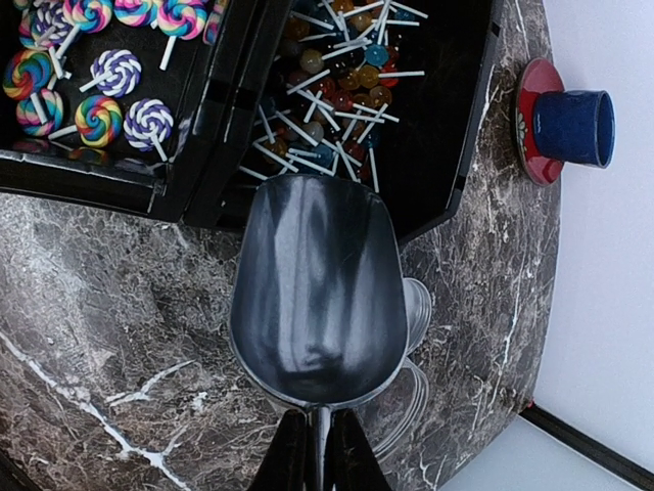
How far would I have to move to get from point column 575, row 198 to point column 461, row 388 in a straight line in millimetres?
330
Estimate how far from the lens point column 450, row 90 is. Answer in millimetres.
168
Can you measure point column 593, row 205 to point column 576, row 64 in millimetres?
205
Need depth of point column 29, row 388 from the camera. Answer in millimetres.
165
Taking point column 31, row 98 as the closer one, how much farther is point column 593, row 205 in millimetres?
288
